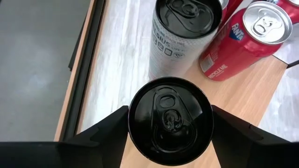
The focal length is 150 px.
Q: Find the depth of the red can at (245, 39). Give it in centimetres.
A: 16.6 cm
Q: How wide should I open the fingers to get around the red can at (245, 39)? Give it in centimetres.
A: 5.9 cm
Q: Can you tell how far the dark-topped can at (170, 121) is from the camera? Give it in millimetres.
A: 93 mm
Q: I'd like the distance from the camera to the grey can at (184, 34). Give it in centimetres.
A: 11.8 cm
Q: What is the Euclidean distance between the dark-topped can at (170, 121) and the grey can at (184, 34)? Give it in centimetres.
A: 6.8 cm
